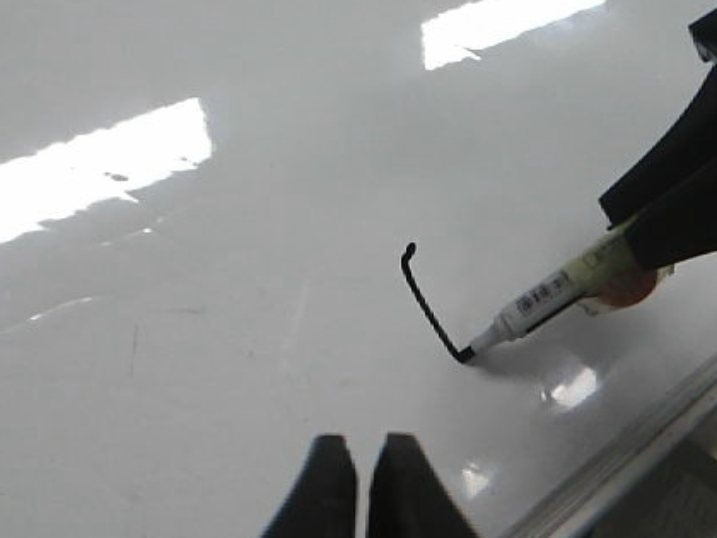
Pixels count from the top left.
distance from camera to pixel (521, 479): 0.32 meters
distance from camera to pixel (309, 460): 0.10 meters
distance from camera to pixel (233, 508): 0.27 meters
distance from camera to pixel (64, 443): 0.25 meters
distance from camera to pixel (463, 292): 0.34 meters
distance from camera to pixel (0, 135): 0.28 meters
